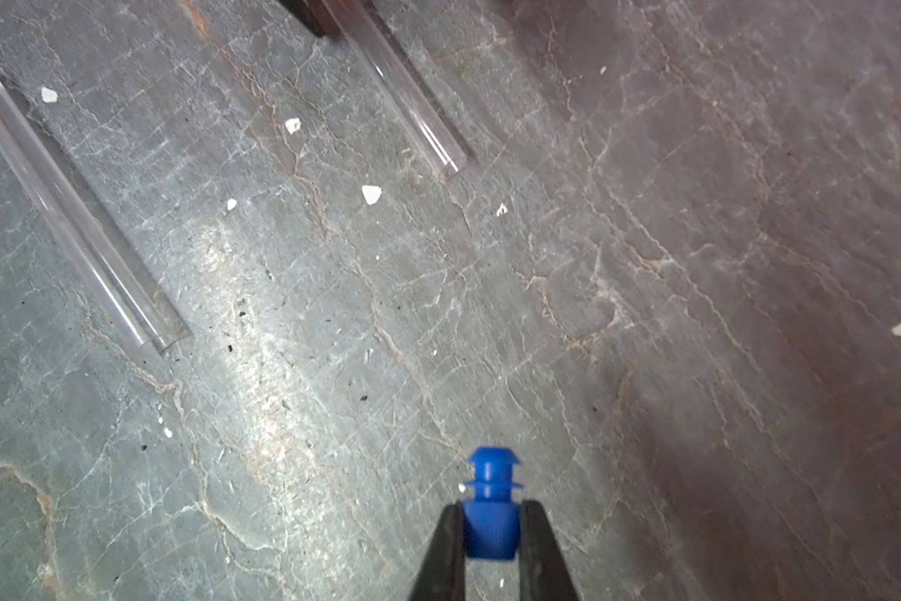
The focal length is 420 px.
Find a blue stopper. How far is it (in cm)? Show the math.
Position in the image: (493, 513)
Edge pixels: (463, 503), (514, 503)
Span in pixels = 514 - 463 = 51 px
Actual span ~ 1.1 cm
Distance = focal length * actual span / span in pixels = 420 * 1.1 / 51 = 9.1 cm
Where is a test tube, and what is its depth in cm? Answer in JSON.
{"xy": [150, 325], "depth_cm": 18.3}
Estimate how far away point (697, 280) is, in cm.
18.8
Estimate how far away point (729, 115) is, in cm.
19.8
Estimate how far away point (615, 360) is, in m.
0.184
